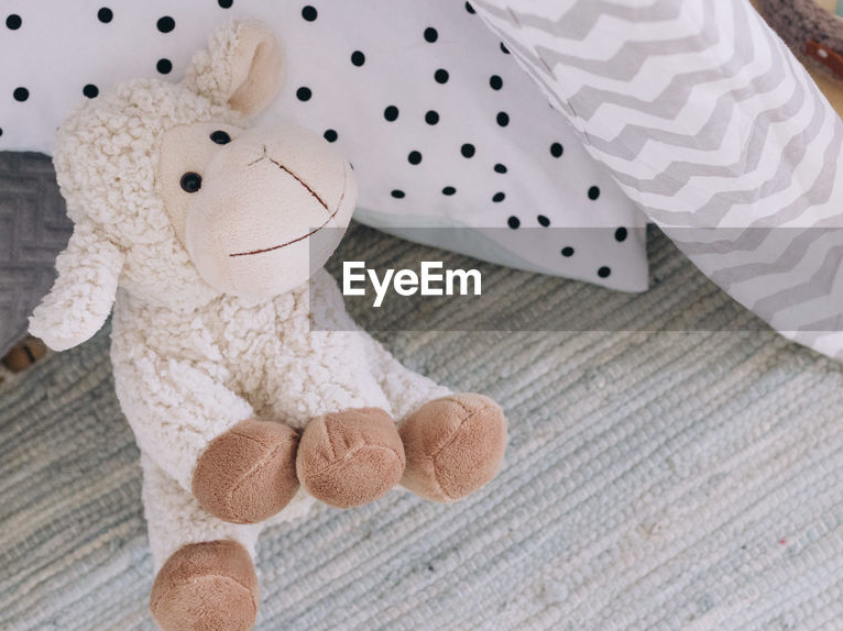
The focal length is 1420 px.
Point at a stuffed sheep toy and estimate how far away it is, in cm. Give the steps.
Location: (238, 331)
Opposite edges: (157, 81), (250, 627)
Apparent size = sqrt((250 - 157)^2 + (627 - 81)^2) = 554 px
Actual size ≈ 26.4 cm
Depth = focal length * actual size / apparent size = 1420 * 26.4 / 554 = 67.7 cm
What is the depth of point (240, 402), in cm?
69.8
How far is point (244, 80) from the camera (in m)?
0.678
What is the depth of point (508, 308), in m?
0.833
